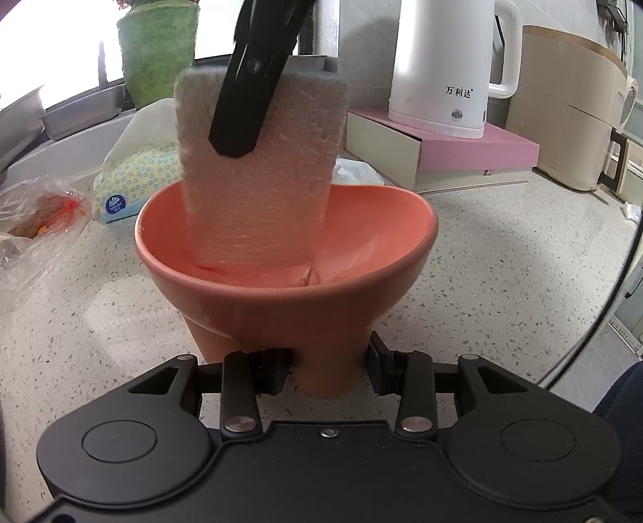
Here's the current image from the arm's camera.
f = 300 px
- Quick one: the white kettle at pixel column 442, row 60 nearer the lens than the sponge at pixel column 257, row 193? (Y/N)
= N
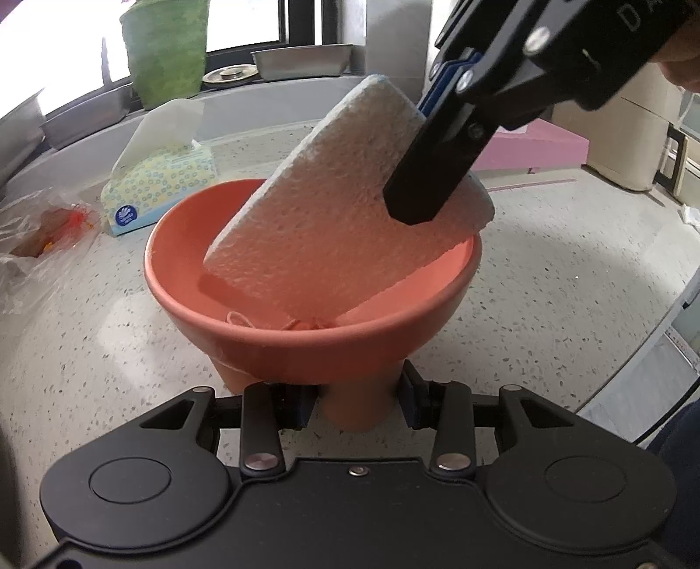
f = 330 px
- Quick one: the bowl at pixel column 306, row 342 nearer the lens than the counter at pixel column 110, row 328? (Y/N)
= Y
